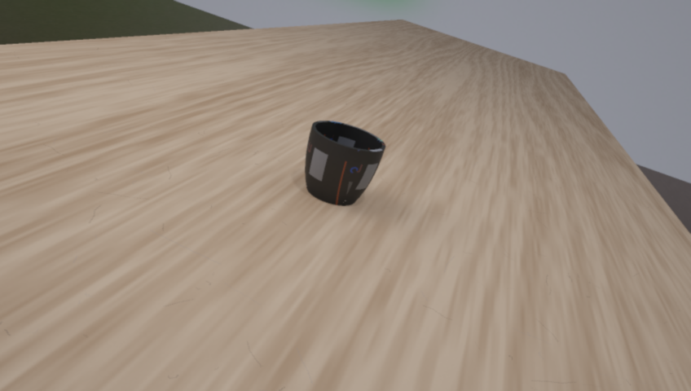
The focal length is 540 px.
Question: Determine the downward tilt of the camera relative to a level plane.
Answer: 23 deg

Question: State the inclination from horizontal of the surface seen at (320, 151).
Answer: 87 deg

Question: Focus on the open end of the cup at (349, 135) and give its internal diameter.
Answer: 4 centimeters

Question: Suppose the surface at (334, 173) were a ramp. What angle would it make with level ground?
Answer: 82 deg

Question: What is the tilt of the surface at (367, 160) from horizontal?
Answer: 88 deg

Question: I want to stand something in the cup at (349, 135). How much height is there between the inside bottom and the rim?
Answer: 3 centimeters

